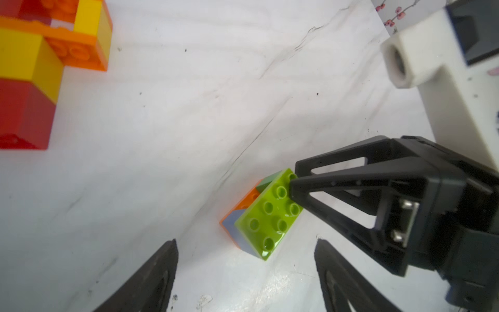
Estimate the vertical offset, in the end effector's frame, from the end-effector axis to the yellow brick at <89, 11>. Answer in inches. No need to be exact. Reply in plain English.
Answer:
For the arm to point straight at the yellow brick at <89, 11>, its up/down shift in the gripper's frame is 5 inches up.
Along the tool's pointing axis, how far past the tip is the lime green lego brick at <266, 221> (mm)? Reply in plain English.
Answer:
The approach depth from the fingertips to the lime green lego brick at <266, 221> is about 31 millimeters.
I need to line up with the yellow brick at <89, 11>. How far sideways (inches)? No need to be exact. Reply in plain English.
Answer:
The horizontal offset in the image from the tool tip to the yellow brick at <89, 11> is 5 inches to the left.
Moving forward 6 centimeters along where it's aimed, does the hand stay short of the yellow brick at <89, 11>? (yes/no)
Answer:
Yes.
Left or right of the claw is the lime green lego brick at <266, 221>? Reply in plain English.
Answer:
To line up with the lime green lego brick at <266, 221>, the gripper must shift right.
